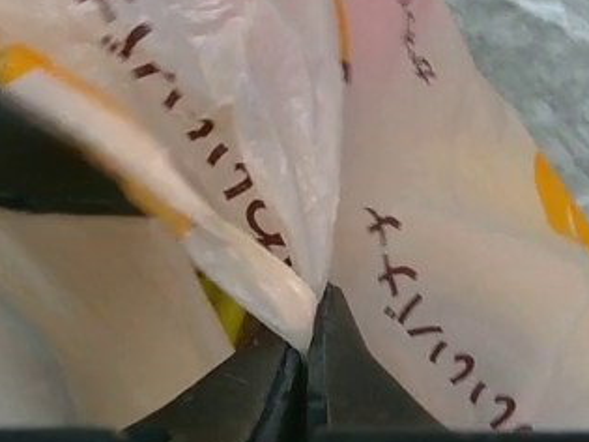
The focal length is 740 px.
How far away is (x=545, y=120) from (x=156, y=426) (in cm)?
24.5

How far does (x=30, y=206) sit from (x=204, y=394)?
5.1cm

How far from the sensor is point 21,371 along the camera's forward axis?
0.736ft

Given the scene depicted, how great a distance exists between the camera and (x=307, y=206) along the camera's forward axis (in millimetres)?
142

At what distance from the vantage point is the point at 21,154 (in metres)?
0.11

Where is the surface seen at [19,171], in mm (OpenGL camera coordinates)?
(-42, 8, -115)

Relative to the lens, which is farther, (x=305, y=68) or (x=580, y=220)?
(x=580, y=220)

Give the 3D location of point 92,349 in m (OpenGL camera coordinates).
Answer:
(-0.056, -0.036, -0.209)

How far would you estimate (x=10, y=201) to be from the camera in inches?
4.67

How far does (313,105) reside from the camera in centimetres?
14.9

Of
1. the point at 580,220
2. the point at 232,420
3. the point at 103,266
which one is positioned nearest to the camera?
the point at 232,420

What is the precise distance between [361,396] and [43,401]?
0.529 ft

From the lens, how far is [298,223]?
138 mm

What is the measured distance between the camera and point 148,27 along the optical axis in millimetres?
134

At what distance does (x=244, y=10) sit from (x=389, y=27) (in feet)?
0.30

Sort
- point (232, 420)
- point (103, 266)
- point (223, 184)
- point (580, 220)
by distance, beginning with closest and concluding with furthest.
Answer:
point (232, 420) → point (223, 184) → point (103, 266) → point (580, 220)

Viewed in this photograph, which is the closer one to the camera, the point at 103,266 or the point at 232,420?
the point at 232,420

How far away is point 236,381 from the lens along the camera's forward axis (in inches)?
3.71

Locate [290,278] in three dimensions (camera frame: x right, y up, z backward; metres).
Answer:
(0.000, -0.010, -0.126)

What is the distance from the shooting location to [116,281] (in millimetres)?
199

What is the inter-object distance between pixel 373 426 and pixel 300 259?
0.06 meters

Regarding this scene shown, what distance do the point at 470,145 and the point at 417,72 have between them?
0.096 feet
